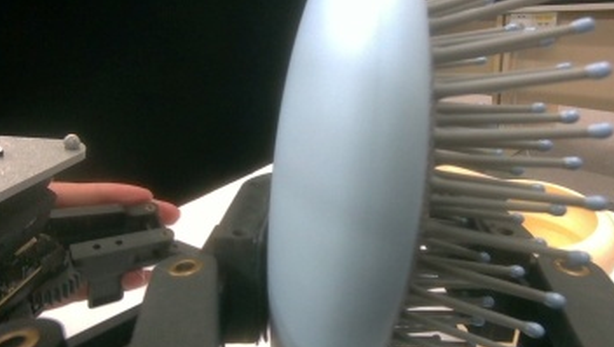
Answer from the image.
Operator: Range to pixel <217, 75>? Report lengths in cm.
Robot: 126 cm.
Operator: Find the depth of pixel <204, 89>. Report lengths in cm.
Robot: 125 cm.
Operator: Tell me how far into the scene pixel <170, 173> sits, measured from the camera. Report lengths in cm.
Robot: 124 cm.
Operator: How far from pixel <185, 119> is pixel <204, 89>? Report lengths in cm.
Robot: 12 cm.
